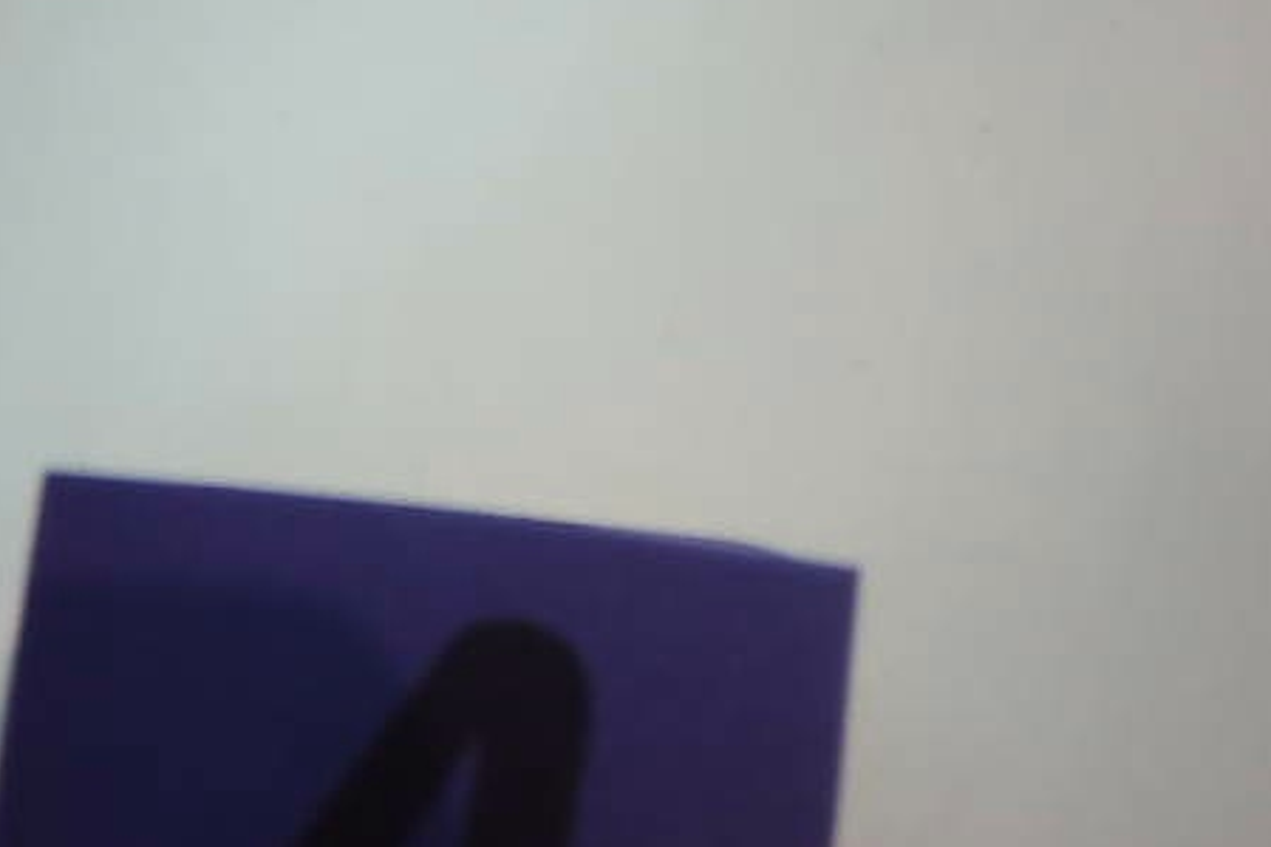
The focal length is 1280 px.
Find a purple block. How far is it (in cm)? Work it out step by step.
Location: (355, 760)
Opposite edges: (7, 742), (829, 826)
Size in the image = √((829 - 7)² + (826 - 742)²) = 826 px
Physical size ≈ 4.8 cm
Depth = focal length × physical size / size in the image = 1280 × 4.8 / 826 = 7.4 cm
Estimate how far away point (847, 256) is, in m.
0.229
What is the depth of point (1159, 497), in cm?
22.2
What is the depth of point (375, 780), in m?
0.074
